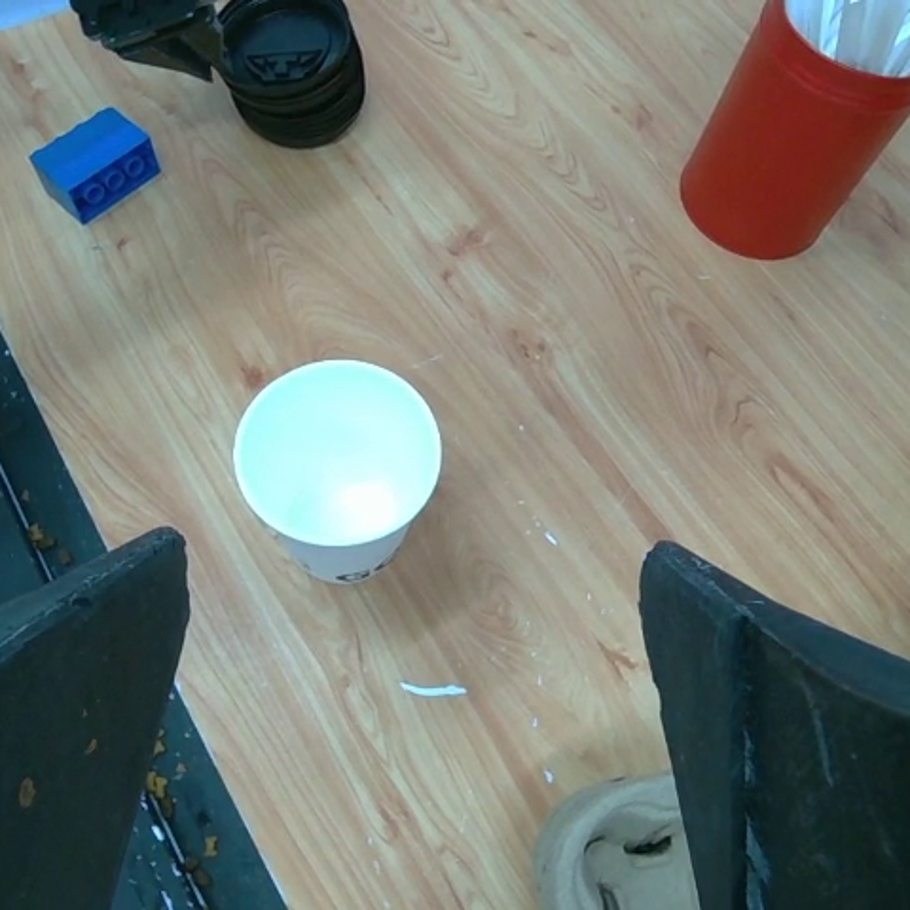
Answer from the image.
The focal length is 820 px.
How far do the fingertips need to slide left or right to match up with the cup at (806, 118)? Answer: right: 20.8cm
